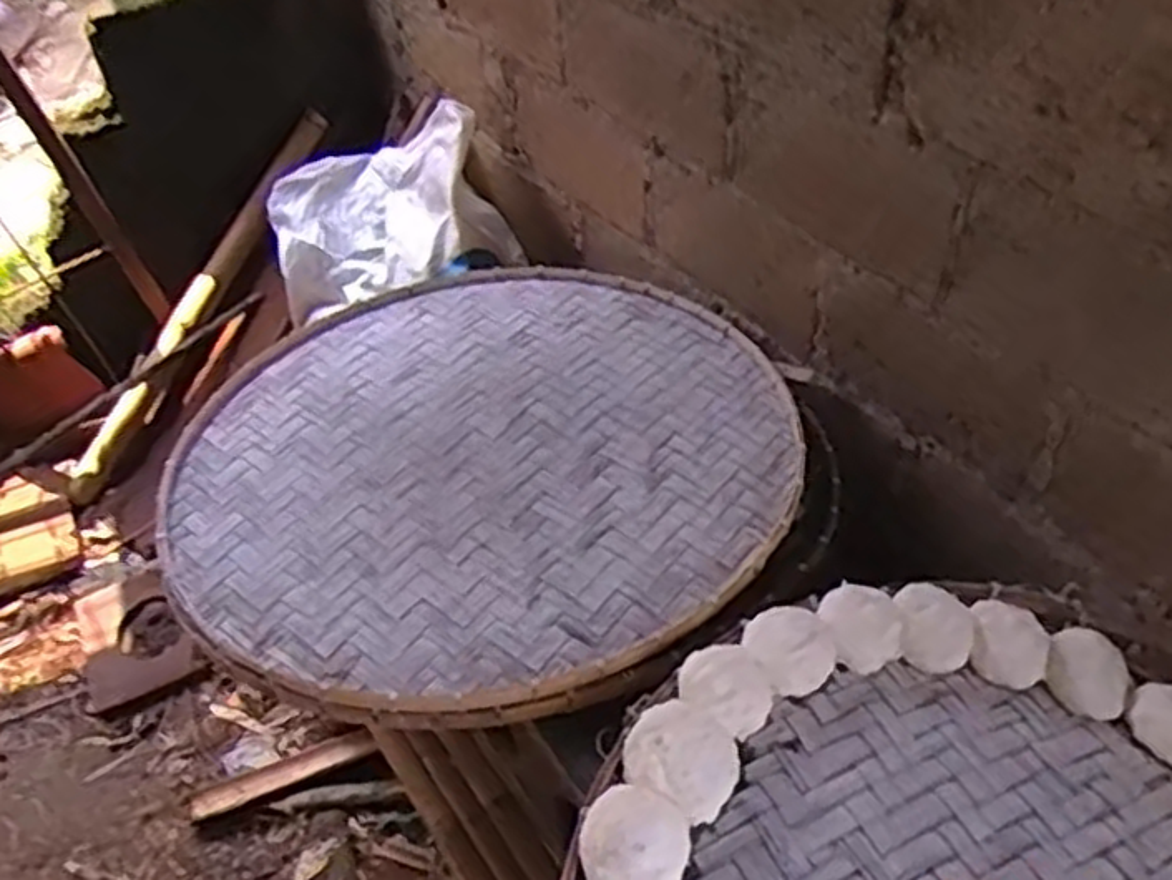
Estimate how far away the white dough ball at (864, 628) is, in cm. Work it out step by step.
Edges: (842, 583), (883, 667)
Real size ≈ 8.9 cm
Apparent size = √((883 − 842)² + (667 − 583)²) = 93 px
Focal length ≈ 1030 px
Distance from the camera = focal length × real size / apparent size = 1030 × 8.9 / 93 = 98.6 cm
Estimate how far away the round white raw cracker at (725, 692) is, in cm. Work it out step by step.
Edges: (687, 657), (768, 715)
Real size ≈ 8.9 cm
Apparent size = √((768 − 687)² + (715 − 657)²) = 100 px
Distance from the camera = focal length × real size / apparent size = 1030 × 8.9 / 100 = 91.7 cm
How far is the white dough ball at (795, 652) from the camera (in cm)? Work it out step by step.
Edges: (763, 611), (817, 689)
Real size ≈ 8.8 cm
Apparent size = √((817 − 763)² + (689 − 611)²) = 95 px
Distance from the camera = focal length × real size / apparent size = 1030 × 8.8 / 95 = 95.4 cm
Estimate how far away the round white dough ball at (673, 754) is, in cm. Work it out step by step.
Edges: (633, 726), (733, 792)
Real size ≈ 10.2 cm
Apparent size = √((733 − 633)² + (792 − 726)²) = 120 px
Distance from the camera = focal length × real size / apparent size = 1030 × 10.2 / 120 = 87.5 cm
